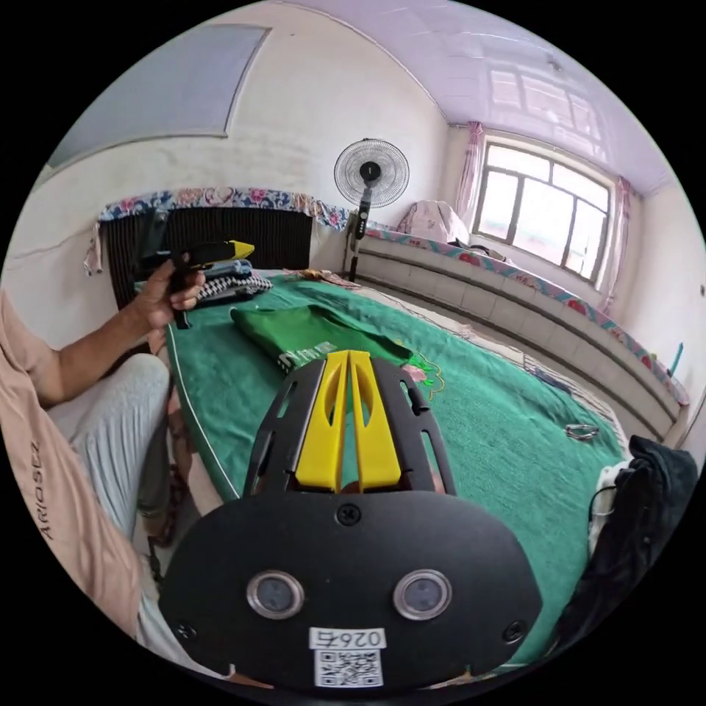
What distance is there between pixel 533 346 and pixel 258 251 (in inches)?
77.06

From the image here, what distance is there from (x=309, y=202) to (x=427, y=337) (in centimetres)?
127.7

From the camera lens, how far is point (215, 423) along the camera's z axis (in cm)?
28.0

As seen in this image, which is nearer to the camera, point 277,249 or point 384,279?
point 277,249

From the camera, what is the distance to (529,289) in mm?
1031

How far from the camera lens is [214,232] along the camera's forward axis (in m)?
0.873

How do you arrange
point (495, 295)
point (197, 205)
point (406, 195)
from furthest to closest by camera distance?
point (406, 195) → point (495, 295) → point (197, 205)

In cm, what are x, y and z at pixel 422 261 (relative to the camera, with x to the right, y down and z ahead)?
(51.6, -71.4, 144.1)

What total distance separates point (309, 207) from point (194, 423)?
4.903ft

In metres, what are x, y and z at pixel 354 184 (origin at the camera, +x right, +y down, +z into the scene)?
(-0.002, -1.110, 1.085)

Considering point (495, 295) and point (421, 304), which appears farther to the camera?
point (421, 304)

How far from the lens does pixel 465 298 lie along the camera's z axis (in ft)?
4.453

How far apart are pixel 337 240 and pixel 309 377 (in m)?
1.909

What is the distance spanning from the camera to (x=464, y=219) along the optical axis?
242.0 cm

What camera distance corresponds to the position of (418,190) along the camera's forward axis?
2.130 meters

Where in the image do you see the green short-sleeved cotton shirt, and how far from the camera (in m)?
(312, 339), 0.524 m

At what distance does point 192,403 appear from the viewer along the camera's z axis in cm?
29.7

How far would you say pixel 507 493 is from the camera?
234 mm
